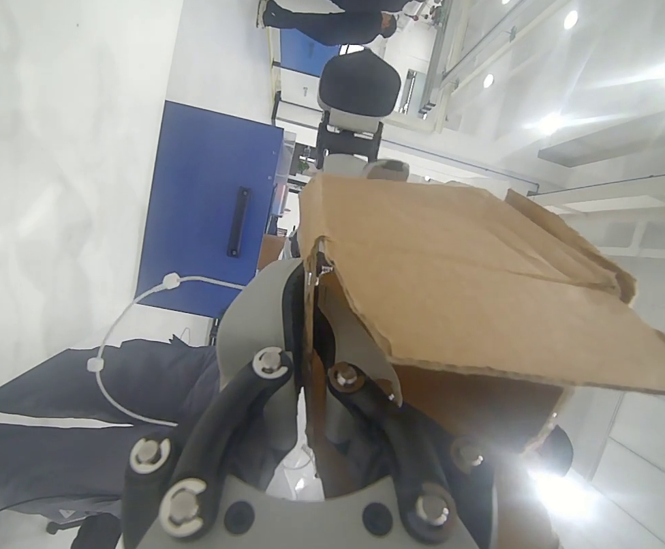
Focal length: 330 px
How far does the camera sit from the spot at (206, 483), in centimetres? No need to be exact. Write numbers in words. Answer: six centimetres
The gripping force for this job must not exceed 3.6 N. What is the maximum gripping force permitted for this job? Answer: 3.6 N
Along the viewing direction, how far away is the spot at (482, 142), in centimetres? No need to be exact. Write numbers in words. Answer: six hundred twenty-five centimetres
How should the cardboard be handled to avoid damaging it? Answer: Grip it gently, without crushing or tearing it.
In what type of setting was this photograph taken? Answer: It was taken in a bright indoor room with white surfaces, resembling a workspace or laboratory.
Is the carton at (466, 287) at a shallower depth than the spot at (95, 532)? Answer: yes
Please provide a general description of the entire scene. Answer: A two-fingered gripper is positioned at the edge of an open brown cardboard box in a brightly lit indoor space. A blue panel with a dark handle, an office-style chair and parts of people in dark trousers are visible in the surroundings. The view appears to be turned on its side.
Would you say the spot at (644, 109) is behind the spot at (390, 465), depth-wise, from the camera's view? Answer: yes
